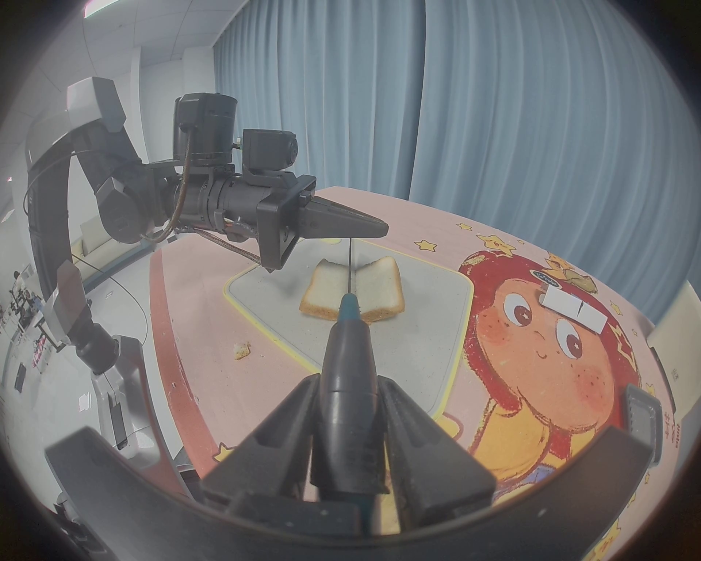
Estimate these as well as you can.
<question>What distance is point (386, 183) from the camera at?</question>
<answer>100.1 cm</answer>
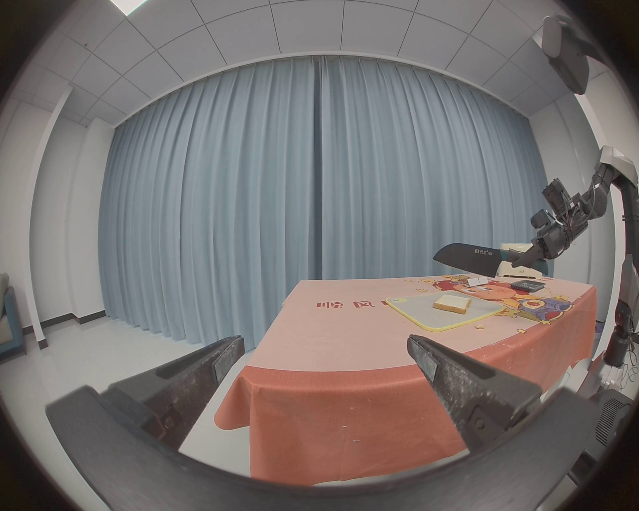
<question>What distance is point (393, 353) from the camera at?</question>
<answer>20.8 cm</answer>
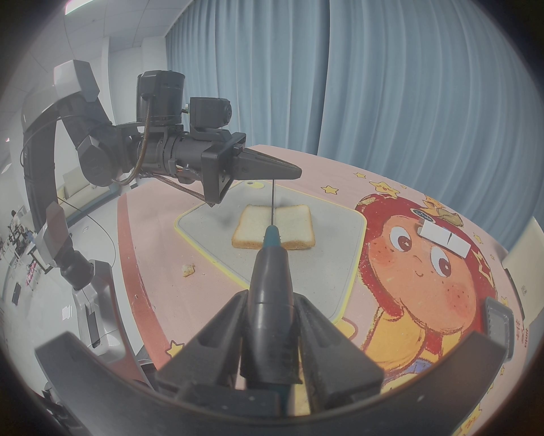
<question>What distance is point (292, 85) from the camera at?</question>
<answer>79.0 cm</answer>
